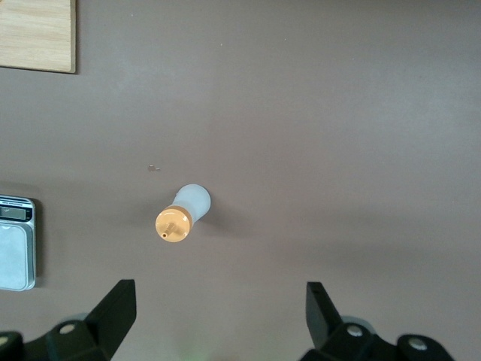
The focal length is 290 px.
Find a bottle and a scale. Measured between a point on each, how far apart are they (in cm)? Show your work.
Bottle: pixel (174, 222), depth ≈ 43.8 cm
Scale: pixel (17, 210), depth ≈ 59.1 cm
Offset in the image plane ≈ 35.9 cm
Depth offset = 59.1 - 43.8 = 15.3 cm
Total distance = sqrt(offset in the image plane^2 + depth offset^2) = sqrt(35.9^2 + 15.3^2) = 39.0 cm
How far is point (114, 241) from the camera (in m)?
0.62
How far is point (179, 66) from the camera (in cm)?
55.1
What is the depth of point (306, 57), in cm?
54.1
